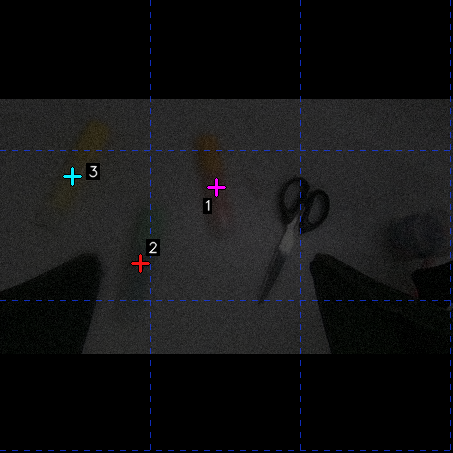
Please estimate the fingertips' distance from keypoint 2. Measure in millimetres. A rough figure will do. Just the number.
214
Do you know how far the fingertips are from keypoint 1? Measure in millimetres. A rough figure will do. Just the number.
245
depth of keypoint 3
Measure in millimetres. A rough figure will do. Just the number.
350
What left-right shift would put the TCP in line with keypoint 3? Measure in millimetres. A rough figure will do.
left by 139
